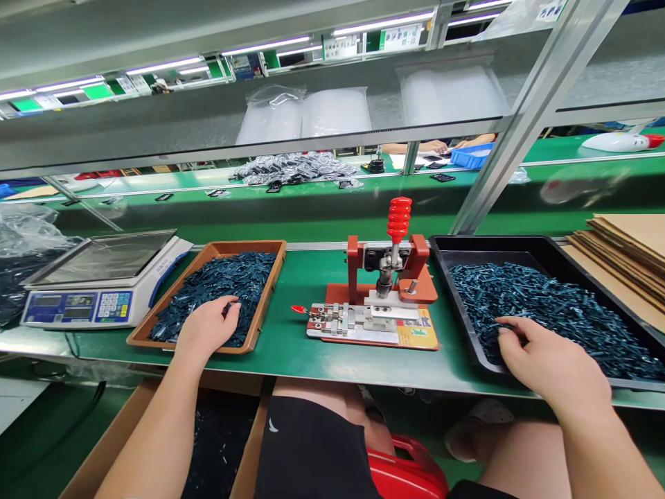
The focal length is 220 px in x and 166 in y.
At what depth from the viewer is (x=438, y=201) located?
5.210 ft

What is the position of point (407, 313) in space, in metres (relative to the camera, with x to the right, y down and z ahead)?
(0.117, 0.135, 0.359)

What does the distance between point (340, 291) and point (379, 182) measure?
97.1 cm

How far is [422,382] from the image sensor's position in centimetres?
36.6

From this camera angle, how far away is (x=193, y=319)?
346mm

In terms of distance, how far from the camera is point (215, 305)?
0.364m

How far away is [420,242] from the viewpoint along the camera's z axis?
0.322 m

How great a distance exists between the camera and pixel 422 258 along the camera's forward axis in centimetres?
32.7

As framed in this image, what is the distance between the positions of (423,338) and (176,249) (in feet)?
2.229

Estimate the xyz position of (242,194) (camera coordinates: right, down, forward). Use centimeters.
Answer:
(-48.0, -38.7, 111.5)

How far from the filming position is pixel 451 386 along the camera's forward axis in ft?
1.199

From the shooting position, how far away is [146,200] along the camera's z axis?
1.138m

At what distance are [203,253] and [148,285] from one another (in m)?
0.163

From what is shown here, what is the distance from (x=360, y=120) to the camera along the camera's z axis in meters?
0.423

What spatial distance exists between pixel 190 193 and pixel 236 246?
761 millimetres

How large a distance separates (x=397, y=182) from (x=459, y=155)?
29.6 cm

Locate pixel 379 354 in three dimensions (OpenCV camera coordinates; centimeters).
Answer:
(8.2, 25.0, 39.8)
